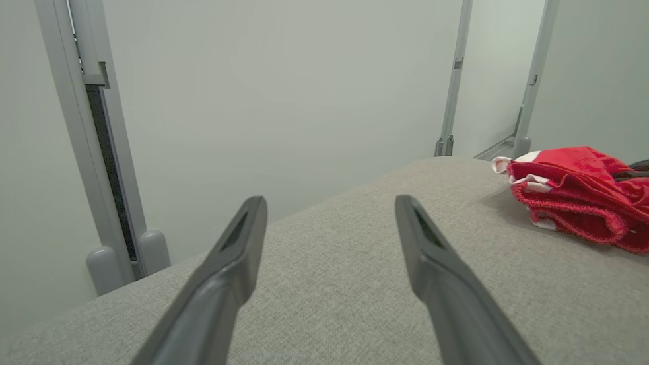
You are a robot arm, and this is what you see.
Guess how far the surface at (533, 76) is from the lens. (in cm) Around 103.2 centimetres.
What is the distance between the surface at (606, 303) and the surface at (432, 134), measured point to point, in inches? Around 36.7 inches.
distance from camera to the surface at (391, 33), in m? Around 0.807 metres.
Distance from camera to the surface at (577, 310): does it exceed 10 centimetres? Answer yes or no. Yes.
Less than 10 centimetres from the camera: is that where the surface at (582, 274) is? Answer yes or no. No.
